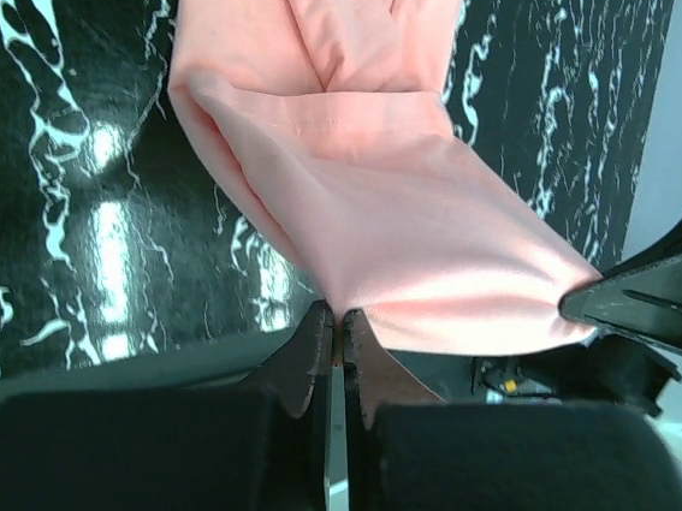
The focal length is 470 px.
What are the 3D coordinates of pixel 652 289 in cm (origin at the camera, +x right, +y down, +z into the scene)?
(17.8, 1.9, 26.3)

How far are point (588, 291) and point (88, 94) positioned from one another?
0.294 m

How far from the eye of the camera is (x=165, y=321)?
0.979 feet

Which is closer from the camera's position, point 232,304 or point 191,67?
point 191,67

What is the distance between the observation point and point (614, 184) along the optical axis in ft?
2.054

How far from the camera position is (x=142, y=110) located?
26.2cm

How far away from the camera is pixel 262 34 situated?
29.0 centimetres

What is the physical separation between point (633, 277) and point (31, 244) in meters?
0.330

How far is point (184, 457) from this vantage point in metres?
0.031

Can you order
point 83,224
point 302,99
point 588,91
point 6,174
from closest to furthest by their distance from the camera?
1. point 6,174
2. point 83,224
3. point 302,99
4. point 588,91

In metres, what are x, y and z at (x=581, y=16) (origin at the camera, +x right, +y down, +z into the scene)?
(0.258, -0.257, 0.495)

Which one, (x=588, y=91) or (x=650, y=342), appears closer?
(x=650, y=342)

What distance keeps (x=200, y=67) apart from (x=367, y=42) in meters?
0.121

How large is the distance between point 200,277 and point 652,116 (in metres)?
0.674

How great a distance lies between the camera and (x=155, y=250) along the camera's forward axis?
28.5 cm

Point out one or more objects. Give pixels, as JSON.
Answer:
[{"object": "shirt", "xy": [356, 166]}]

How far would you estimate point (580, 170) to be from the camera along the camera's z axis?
0.566 metres

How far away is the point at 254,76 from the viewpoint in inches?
11.51
